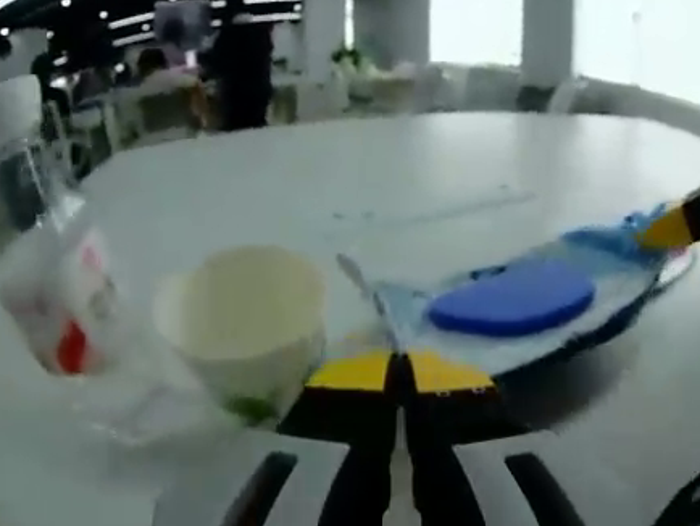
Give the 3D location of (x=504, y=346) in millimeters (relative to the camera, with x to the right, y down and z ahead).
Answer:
(61, 36, 127)

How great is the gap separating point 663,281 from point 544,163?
13.91 inches

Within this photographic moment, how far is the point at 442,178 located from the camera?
449 mm

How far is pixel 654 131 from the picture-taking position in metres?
0.884

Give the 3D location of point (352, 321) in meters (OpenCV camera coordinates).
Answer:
(0.001, 0.039, 0.228)

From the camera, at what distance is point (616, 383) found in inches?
5.90

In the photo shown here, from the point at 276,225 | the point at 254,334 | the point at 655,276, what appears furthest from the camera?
the point at 276,225

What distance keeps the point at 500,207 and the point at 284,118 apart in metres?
2.742

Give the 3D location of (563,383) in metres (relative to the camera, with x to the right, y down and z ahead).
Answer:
(0.119, 0.075, 0.162)

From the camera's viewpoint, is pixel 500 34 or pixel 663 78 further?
pixel 500 34

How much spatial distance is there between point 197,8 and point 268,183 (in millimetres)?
2997

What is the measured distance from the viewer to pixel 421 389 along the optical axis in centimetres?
9.0

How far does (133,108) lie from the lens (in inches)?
66.18

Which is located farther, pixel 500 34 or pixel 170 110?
pixel 500 34

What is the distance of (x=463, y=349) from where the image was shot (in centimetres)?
13.2

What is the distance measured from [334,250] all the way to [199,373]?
0.201 m

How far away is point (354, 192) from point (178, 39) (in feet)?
9.862

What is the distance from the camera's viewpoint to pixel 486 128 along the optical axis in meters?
0.758

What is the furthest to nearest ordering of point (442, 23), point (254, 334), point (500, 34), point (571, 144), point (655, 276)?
point (442, 23) → point (500, 34) → point (571, 144) → point (655, 276) → point (254, 334)

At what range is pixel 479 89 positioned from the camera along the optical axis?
1983 mm

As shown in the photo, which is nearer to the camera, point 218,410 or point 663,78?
point 218,410

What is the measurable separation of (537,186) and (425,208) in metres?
0.189

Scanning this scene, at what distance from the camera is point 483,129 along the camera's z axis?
2.394 feet
